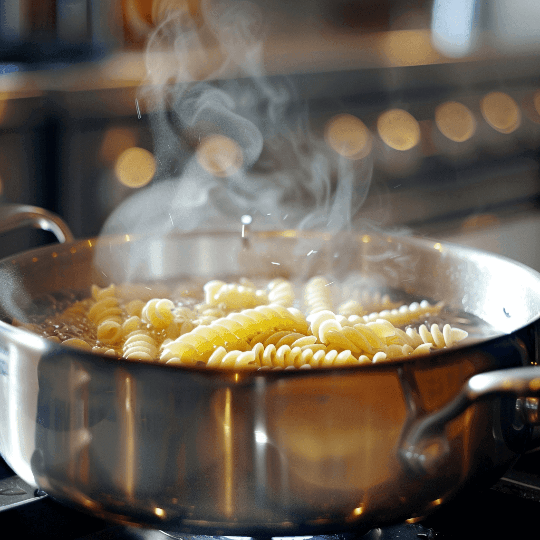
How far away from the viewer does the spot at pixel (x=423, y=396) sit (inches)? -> 14.0 inches
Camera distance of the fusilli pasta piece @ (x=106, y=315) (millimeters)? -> 491 millimeters
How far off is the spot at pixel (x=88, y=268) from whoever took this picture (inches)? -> 20.6 inches
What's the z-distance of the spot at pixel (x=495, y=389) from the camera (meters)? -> 0.343 meters
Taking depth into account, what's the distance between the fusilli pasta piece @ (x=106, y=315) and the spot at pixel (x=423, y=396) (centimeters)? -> 19.5 centimeters
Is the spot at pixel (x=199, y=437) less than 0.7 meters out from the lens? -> Yes
